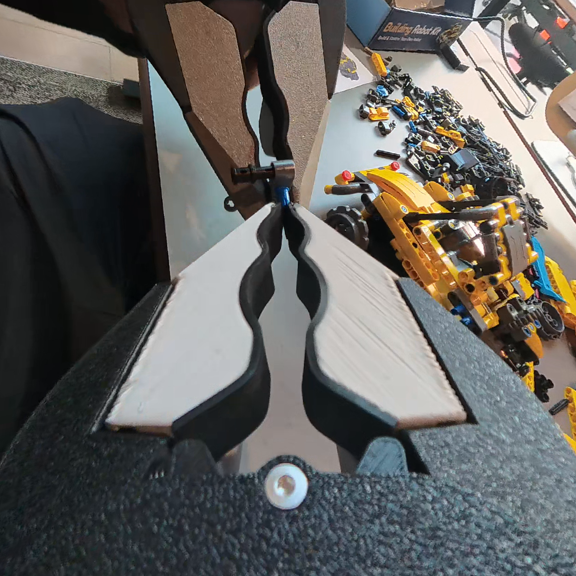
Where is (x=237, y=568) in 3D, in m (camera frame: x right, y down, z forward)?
(-0.006, 0.032, 0.048)

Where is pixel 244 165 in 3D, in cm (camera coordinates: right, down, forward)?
(-1.8, -5.2, 15.0)

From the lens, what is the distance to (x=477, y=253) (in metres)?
0.275

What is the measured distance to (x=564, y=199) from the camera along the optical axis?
557 mm

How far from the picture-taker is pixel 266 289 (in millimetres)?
106

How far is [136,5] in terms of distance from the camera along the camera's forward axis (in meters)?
0.129

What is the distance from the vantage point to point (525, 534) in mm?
51

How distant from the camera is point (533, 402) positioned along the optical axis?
7.0cm

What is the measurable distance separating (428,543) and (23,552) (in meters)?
0.051

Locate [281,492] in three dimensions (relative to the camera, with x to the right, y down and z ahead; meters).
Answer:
(-0.001, 0.028, 0.057)

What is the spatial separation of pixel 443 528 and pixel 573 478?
2.5cm

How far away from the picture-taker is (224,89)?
0.468ft

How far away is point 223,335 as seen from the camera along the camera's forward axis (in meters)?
0.082

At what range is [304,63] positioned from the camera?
0.150 m
